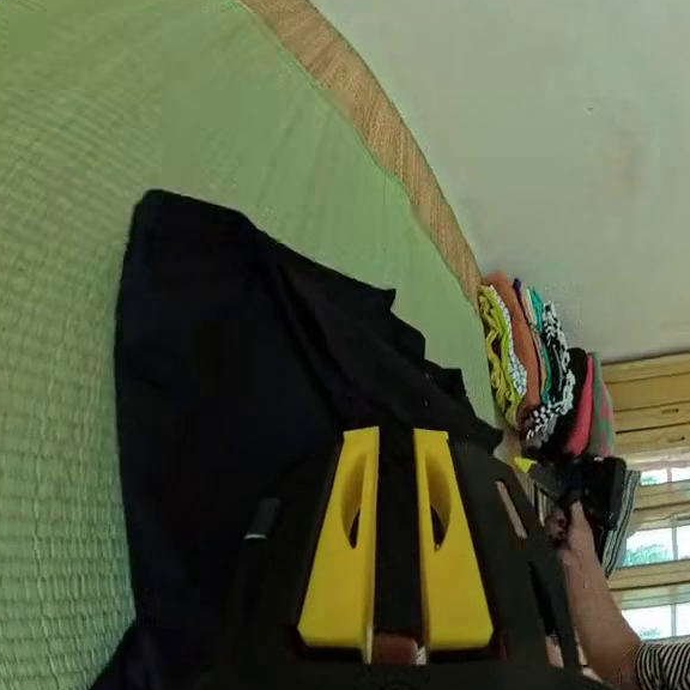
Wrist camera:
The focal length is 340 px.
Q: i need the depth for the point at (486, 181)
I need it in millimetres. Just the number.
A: 753
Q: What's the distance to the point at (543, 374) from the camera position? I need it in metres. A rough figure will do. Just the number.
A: 0.77
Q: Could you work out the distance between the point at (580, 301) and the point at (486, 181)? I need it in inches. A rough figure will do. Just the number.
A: 25
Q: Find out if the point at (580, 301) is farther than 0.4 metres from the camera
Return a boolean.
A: True
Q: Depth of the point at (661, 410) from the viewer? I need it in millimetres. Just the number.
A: 1111
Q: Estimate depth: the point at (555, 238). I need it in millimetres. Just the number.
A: 860
